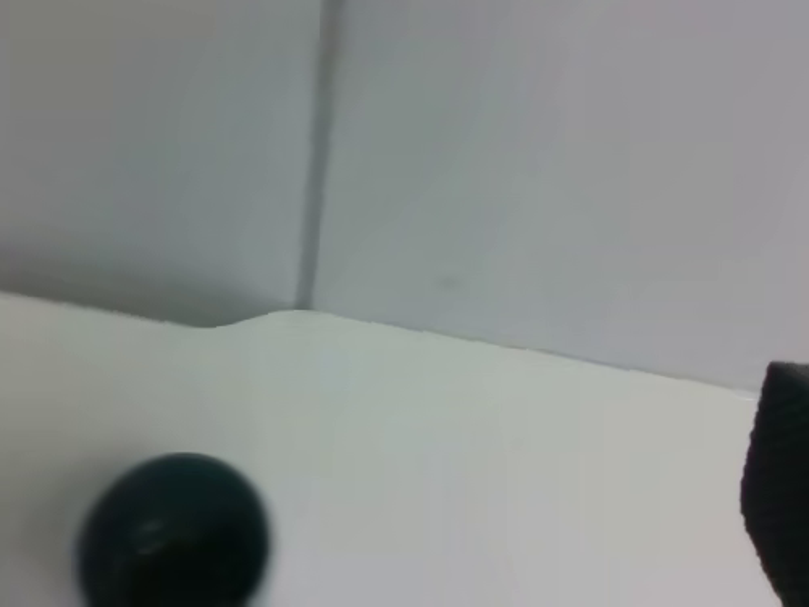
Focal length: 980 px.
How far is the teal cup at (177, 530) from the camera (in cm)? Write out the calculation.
True size ≈ 6.9 cm
Edges: (81, 530), (268, 530)
Size in the image = 268 - 81 = 187 px
Distance from the camera = focal length · true size / size in the image = 980 · 6.9 / 187 = 36.2 cm
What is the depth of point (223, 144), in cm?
46.4
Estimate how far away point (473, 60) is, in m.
0.40
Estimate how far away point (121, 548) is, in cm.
36.9
